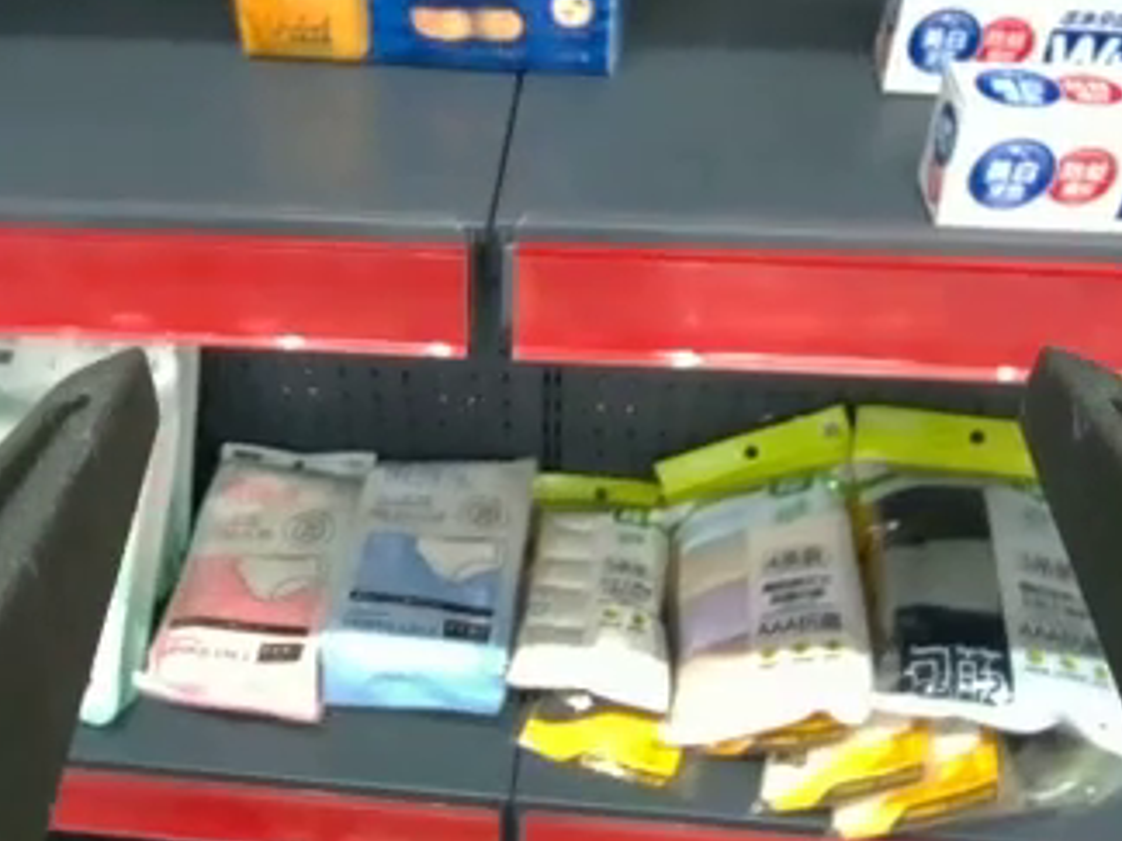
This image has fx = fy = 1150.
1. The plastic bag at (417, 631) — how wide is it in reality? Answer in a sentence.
The real width of the plastic bag at (417, 631) is roughly 11.2 cm.
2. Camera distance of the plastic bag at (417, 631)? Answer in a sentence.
The plastic bag at (417, 631) is at a depth of 70.7 cm.
